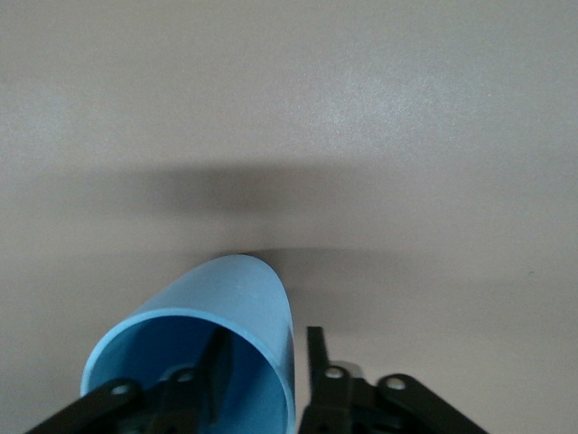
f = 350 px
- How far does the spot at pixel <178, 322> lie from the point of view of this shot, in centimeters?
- Somewhere near 19.4 cm.
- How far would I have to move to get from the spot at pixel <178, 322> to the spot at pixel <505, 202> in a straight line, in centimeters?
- ~19.6 cm
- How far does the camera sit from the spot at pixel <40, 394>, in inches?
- That's 9.8 in.
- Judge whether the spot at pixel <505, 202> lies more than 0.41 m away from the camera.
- no
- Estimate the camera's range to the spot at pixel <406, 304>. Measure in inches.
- That's 8.4 in.
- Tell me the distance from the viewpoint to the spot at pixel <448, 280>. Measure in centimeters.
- Depth: 20.9 cm.
